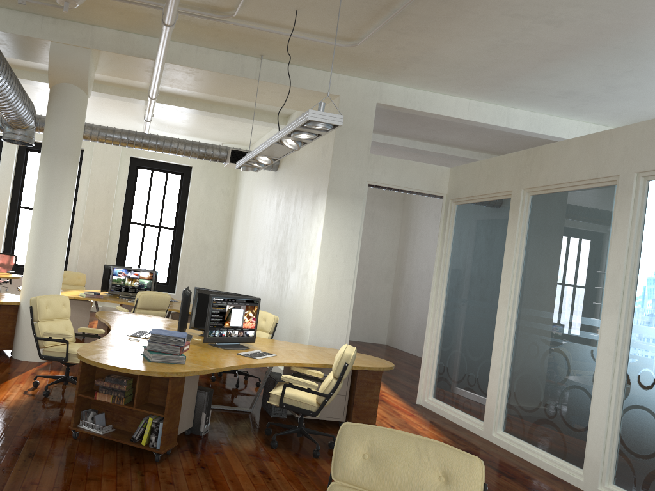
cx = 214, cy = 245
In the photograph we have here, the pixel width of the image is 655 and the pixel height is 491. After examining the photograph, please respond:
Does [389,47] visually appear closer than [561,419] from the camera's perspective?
No

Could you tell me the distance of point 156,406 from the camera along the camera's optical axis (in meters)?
4.70

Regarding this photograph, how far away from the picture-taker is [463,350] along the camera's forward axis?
738 centimetres

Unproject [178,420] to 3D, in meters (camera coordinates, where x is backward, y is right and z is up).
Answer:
(-4.71, -0.29, -1.46)

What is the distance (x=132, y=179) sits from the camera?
568 inches

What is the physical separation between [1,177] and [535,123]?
36.9ft

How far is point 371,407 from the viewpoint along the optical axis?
6192mm

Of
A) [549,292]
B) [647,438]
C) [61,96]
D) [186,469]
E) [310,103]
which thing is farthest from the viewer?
[310,103]

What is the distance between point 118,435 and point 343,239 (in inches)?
173

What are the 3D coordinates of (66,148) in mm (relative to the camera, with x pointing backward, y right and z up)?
(-7551, -1970, 1290)

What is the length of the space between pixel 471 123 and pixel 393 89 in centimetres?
134

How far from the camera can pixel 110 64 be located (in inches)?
309

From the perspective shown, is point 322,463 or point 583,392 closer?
point 322,463

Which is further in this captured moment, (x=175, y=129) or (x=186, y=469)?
(x=175, y=129)

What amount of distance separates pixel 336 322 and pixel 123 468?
4.34 m

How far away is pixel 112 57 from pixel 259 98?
89.0 inches

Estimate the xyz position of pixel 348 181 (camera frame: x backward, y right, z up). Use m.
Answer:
(-7.88, 1.87, 0.88)

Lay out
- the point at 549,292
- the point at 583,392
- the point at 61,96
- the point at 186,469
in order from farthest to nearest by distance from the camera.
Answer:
the point at 61,96
the point at 549,292
the point at 583,392
the point at 186,469

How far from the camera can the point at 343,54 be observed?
282 inches

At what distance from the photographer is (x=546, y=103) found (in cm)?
795

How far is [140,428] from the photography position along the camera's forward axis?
14.9ft

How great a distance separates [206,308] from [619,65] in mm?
5439

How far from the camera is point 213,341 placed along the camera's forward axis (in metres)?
5.91
